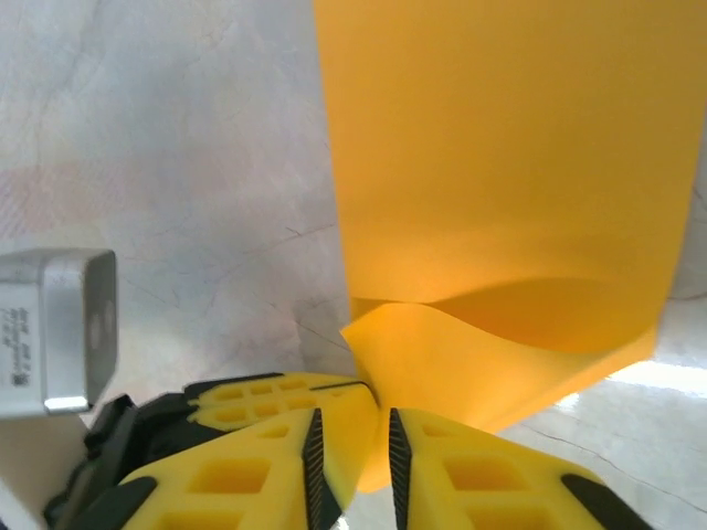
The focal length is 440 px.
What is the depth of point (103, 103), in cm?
22.8
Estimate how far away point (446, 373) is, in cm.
14.3
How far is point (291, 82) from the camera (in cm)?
14.9
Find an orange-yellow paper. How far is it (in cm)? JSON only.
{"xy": [516, 138], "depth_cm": 11.1}
